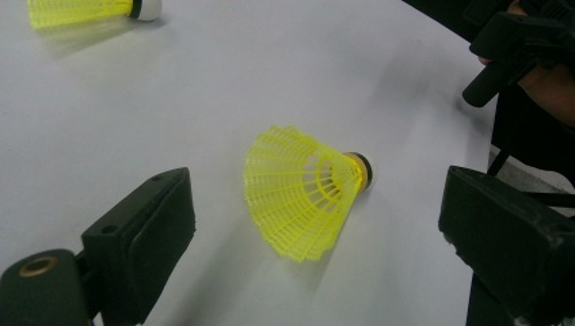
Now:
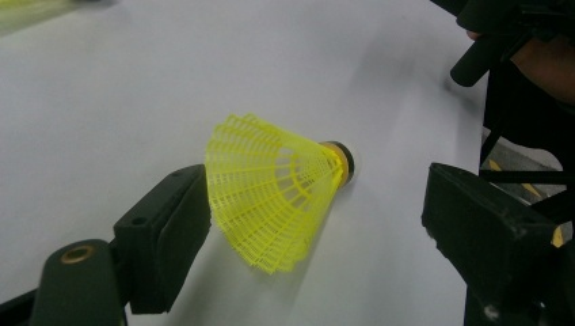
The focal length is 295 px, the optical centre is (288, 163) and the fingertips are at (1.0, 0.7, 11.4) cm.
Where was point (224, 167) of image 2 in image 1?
[260, 170]
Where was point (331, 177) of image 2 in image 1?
[353, 183]
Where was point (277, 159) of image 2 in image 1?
[305, 166]
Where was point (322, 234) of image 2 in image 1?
[341, 233]
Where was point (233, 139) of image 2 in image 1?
[271, 146]
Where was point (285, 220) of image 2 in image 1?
[310, 219]
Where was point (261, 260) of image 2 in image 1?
[290, 251]
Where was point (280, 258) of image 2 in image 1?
[307, 250]
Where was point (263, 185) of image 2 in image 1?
[292, 188]
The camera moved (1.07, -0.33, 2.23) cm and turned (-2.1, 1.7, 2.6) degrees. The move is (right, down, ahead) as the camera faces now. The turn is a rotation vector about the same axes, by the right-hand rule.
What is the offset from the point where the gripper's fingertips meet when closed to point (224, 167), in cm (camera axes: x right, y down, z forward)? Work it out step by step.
Match in image 1: (260, 170)
Lens distortion: small
Without the rotation = (260, 170) rotated by (2.1, -1.7, -2.6) degrees = (251, 161)
Shift in x = 251 - 224 = 27 px
Pixels from centre = 251 - 288 = -37 px
Depth = (focal length · move right - pixels from centre · move ahead) / shift = (295 · 1.07 - (-37) · 2.23) / 27 = (315.65 - (-82.51)) / 27 = 398.16 / 27 = 14.7 cm
Right of the camera = (x - centre x) · depth / focal length = (224 - 288) · 14.7 / 295 = -3.2 cm
Down from the camera = (y - centre y) · depth / focal length = (167 - 163) · 14.7 / 295 = 0.2 cm
Offset = (right, down, depth) - fingertips = (-3.2, 0.2, 14.7) - (1.0, 0.7, 11.4) = (-4.2, -0.5, 3.3) cm
Between the fingers? no
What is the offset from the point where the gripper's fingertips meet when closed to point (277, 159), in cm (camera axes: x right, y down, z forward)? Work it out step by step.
Match in image 1: (305, 166)
Lens distortion: small
Without the rotation = (305, 166) rotated by (2.1, -1.7, -2.6) degrees = (296, 155)
Shift in x = 296 - 277 = 19 px
Pixels from centre = 296 - 288 = 8 px
Depth = (focal length · move right - pixels from centre · move ahead) / shift = (295 · 1.07 - 8 · 2.23) / 19 = (315.65 - 17.84) / 19 = 297.81 / 19 = 15.7 cm
Right of the camera = (x - centre x) · depth / focal length = (277 - 288) · 15.7 / 295 = -0.6 cm
Down from the camera = (y - centre y) · depth / focal length = (159 - 163) · 15.7 / 295 = -0.2 cm
Offset = (right, down, depth) - fingertips = (-0.6, -0.2, 15.7) - (1.0, 0.7, 11.4) = (-1.6, -0.9, 4.3) cm
Between the fingers? no
